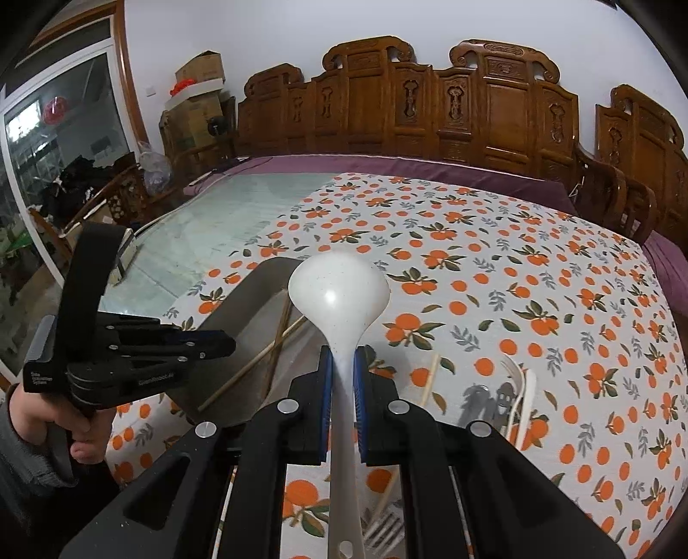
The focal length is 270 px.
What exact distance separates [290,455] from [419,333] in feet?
0.756

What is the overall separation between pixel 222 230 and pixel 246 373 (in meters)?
0.402

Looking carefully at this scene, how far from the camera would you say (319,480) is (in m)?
0.176

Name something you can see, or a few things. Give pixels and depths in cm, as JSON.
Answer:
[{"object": "tray", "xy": [241, 301], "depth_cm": 29.9}, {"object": "white ladle", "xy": [339, 288], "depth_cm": 13.0}]

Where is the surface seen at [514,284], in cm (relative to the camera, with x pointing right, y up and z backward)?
(23.2, 0.7, -30.2)

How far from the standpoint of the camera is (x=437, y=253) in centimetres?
37.1

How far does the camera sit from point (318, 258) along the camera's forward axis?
143 mm

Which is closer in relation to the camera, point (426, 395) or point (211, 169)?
point (426, 395)

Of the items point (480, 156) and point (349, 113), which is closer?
point (480, 156)

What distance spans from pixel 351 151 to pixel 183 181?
1.162 m

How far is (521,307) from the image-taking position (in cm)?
27.4

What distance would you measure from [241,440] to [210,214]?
2.313ft

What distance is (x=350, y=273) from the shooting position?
13.5cm

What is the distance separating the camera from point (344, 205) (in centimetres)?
52.8

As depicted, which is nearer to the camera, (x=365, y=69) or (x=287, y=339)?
(x=287, y=339)

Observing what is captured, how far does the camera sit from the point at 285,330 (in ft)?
0.980

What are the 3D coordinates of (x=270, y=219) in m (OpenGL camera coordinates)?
(-0.152, 0.150, -0.536)

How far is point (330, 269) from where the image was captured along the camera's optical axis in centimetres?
13.6
